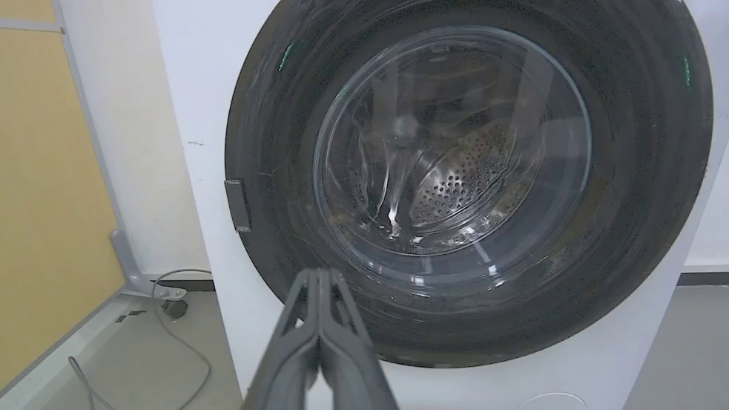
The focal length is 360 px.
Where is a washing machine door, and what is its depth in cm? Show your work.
Location: (643, 186)
Opposite edges: (225, 184), (701, 184)
Apparent span = 701 - 225 = 476 px
Actual span ≈ 49.0 cm
Distance from the camera = focal length * actual span / apparent span = 360 * 49.0 / 476 = 37.1 cm
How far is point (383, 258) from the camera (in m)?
0.510
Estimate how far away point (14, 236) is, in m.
0.769
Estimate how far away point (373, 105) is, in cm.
41.0
